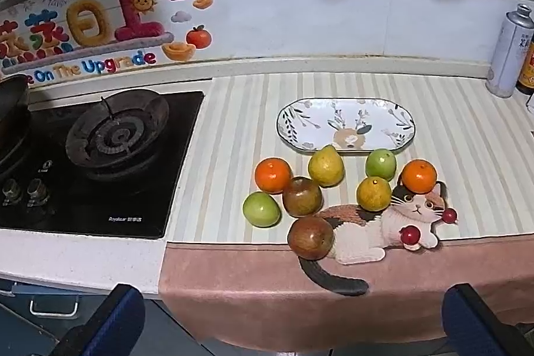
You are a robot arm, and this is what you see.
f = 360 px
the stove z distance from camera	67 cm
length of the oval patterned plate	28 cm
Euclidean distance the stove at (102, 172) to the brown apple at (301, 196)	42 cm
